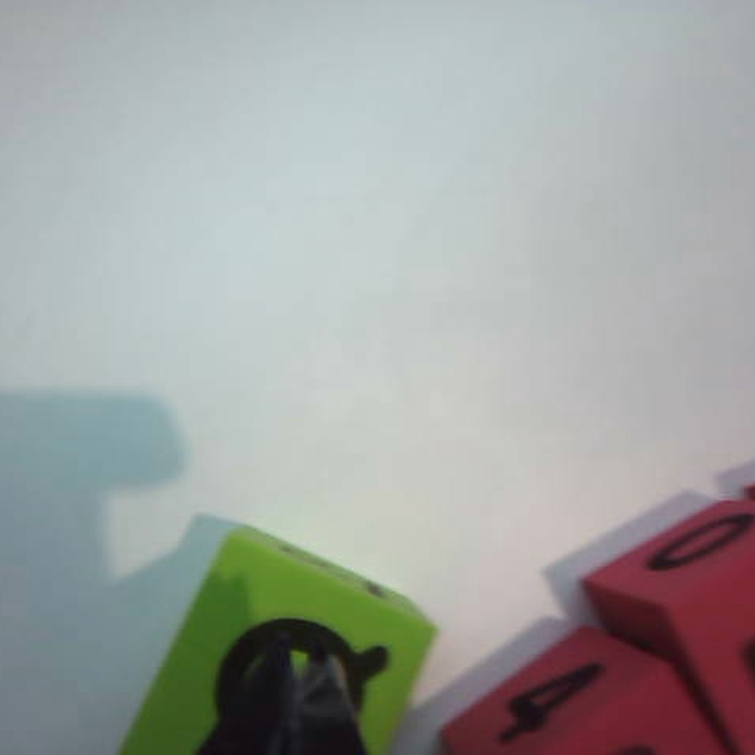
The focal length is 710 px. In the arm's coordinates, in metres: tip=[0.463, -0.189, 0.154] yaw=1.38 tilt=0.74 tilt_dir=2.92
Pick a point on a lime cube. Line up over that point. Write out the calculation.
Lime cube: at (189, 669)
Where the gripper would land: (311, 621)
Error right in the image ≈ -0.025 m
Error up in the image ≈ -0.010 m
Image right, in the arm's axes = (cos(yaw), sin(yaw)) = (cos(1.38), sin(1.38)) = (0.190, 0.982)
Image up, in the arm's axes = (-sin(yaw), cos(yaw)) = (-0.982, 0.190)
Move = error right × image right + error up × image up = -0.025 × (0.190, 0.982) + (-0.010) × (-0.982, 0.190) = (0.005, -0.026) m
New position = tip + move = (0.463, -0.189) + (0.005, -0.026) = (0.468, -0.215) m
Length of the move = √(0.005² + (-0.026)²) = 0.026 m
Lined up before moving (within 0.02 m)? 0.026 ≥ 0.02, so no
